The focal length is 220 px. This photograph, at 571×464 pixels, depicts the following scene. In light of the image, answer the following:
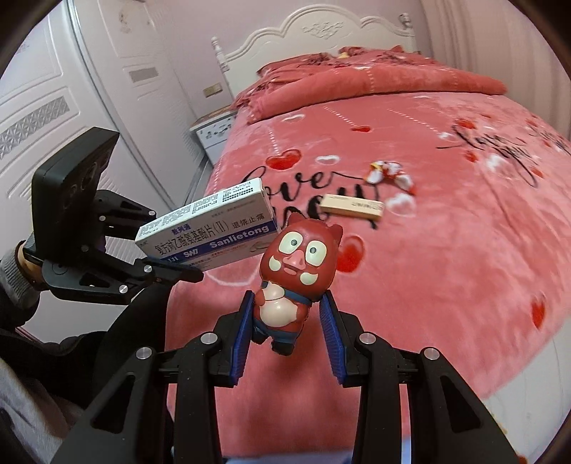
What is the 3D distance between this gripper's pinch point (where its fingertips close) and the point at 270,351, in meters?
0.104

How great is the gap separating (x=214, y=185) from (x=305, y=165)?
22.0cm

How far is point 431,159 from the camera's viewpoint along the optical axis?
0.340m

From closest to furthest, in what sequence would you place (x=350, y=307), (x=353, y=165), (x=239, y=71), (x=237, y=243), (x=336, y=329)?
(x=336, y=329) → (x=237, y=243) → (x=350, y=307) → (x=353, y=165) → (x=239, y=71)

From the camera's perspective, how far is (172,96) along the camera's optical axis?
128.3 cm

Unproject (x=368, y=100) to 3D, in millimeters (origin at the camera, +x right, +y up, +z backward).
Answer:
(324, 544, -679)

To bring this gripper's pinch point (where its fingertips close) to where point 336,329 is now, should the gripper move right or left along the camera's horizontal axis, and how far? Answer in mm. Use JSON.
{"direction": "right", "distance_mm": 21}

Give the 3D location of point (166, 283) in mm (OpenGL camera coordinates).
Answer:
(-97, -34, -160)

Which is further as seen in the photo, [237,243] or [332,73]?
[332,73]

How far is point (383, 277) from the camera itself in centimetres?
22.2

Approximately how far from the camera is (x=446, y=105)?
0.539 m

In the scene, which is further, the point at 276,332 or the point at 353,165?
the point at 353,165

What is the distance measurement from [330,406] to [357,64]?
142.9cm

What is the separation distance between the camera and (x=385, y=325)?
0.188 metres

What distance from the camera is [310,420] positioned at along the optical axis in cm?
15.3

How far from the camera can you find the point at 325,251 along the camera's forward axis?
0.372 feet

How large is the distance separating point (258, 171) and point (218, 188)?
0.095 meters

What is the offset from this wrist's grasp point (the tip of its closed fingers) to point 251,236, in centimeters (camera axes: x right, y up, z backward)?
(-2.5, 4.1, -3.0)

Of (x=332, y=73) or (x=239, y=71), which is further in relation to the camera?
(x=239, y=71)

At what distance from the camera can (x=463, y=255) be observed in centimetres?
20.2

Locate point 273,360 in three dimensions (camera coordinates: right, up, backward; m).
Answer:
(-0.011, -0.116, -0.195)

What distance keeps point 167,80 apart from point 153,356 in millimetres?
1949

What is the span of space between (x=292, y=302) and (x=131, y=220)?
0.551 feet

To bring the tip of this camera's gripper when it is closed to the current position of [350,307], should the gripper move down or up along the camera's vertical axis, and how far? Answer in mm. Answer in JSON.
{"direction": "down", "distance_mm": 30}

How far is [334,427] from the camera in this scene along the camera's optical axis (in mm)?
146

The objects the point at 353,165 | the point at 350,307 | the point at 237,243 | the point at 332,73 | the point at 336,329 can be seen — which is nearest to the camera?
the point at 336,329
